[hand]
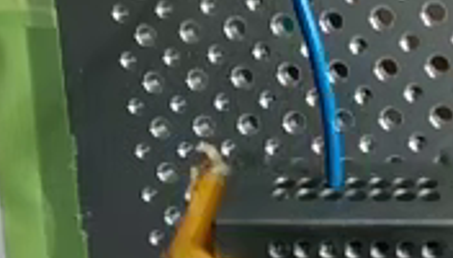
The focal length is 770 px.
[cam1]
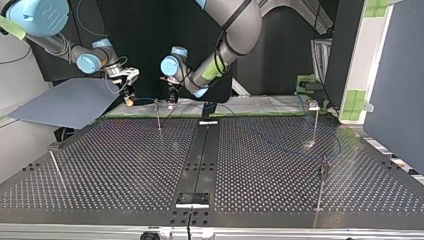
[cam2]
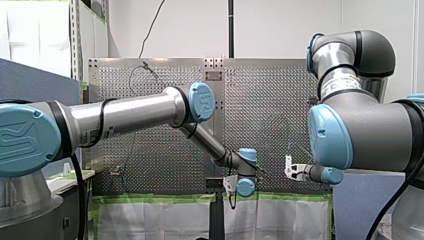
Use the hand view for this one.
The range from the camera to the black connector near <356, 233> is 11.1 centimetres.
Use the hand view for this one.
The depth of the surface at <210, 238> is 11.8 centimetres.
